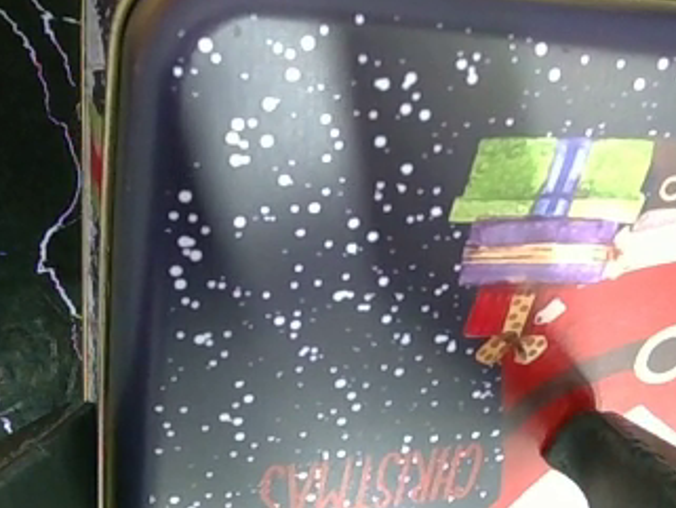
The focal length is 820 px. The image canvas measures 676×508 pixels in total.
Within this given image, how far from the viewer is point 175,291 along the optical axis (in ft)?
0.354

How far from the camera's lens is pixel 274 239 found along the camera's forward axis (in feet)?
0.356

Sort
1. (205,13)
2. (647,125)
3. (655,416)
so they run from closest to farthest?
1. (205,13)
2. (647,125)
3. (655,416)

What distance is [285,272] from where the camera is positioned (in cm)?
11.1

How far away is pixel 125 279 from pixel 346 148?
3.3 cm

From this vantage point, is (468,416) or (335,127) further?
(468,416)

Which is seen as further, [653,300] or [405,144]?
[653,300]

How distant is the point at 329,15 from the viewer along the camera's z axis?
9.8cm

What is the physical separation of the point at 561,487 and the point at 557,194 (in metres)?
0.061

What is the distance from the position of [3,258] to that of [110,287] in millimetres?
61

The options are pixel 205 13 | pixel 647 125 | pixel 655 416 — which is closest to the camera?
pixel 205 13

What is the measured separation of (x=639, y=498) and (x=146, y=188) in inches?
3.20

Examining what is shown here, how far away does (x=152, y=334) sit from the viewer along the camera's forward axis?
0.110 metres

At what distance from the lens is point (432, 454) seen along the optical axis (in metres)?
0.135

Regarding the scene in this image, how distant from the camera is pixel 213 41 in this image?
0.314 feet

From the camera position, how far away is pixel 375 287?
116 mm

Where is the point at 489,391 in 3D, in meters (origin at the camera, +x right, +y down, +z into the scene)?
(0.025, 0.022, 0.132)

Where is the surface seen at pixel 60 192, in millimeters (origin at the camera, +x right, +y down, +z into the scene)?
(-53, -12, 161)

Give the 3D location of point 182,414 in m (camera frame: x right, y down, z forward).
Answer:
(-0.022, 0.023, 0.116)

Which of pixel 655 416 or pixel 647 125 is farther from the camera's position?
pixel 655 416

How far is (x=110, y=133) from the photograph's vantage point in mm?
105

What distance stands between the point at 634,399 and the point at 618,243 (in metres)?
0.035

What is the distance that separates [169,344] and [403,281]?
0.111 feet
